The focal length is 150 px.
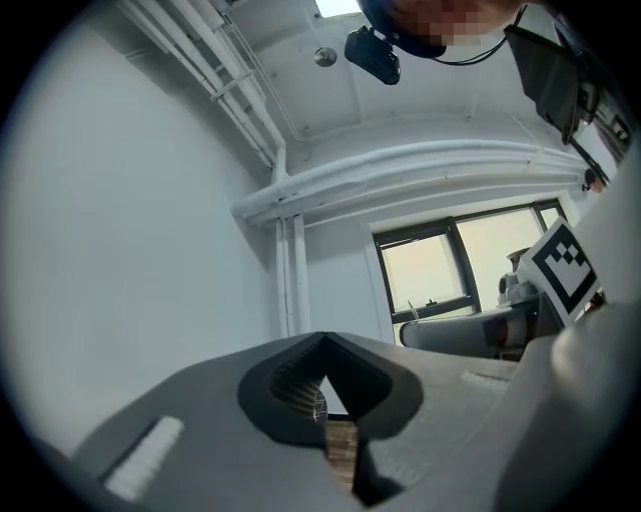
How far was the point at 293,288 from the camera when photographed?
3.950ft

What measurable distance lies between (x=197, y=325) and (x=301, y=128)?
2.285m

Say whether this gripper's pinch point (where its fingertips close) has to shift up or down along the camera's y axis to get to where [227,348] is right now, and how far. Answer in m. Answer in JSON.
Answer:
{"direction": "down", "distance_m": 0.589}

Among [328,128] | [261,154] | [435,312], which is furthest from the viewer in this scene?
[328,128]

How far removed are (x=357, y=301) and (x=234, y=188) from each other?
1498mm

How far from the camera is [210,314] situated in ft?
2.675

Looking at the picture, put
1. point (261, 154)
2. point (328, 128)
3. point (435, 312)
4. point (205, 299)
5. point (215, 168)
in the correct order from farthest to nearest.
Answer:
point (328, 128)
point (261, 154)
point (435, 312)
point (215, 168)
point (205, 299)

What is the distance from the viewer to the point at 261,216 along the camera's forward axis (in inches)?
51.32

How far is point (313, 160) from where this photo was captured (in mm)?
1511

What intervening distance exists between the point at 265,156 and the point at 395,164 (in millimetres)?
1274

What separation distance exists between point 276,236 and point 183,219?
2.435ft

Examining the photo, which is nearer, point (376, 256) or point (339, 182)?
point (339, 182)

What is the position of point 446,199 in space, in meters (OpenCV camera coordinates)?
(1.177, -0.538, 1.135)

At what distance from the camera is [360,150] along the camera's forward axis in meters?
1.386

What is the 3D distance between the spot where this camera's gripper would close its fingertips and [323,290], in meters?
1.198

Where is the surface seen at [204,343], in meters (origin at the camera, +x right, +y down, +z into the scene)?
(-0.711, 0.535, 0.712)

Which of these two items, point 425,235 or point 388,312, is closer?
point 388,312

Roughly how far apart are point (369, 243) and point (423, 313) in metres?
0.836

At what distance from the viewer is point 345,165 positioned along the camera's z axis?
92.1cm

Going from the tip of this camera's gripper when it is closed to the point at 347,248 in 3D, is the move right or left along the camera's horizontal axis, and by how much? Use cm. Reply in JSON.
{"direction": "right", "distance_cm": 22.0}

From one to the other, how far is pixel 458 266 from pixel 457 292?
26.1cm

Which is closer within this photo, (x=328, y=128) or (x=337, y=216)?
(x=337, y=216)

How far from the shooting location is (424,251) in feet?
4.532

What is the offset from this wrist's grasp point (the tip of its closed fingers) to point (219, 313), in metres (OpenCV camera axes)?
(-0.700, 0.339, 0.774)

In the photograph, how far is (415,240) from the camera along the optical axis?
140.1 cm

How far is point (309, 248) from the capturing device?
1432 millimetres

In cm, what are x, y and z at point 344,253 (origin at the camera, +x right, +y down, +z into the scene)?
(20.1, -2.5, 131.5)
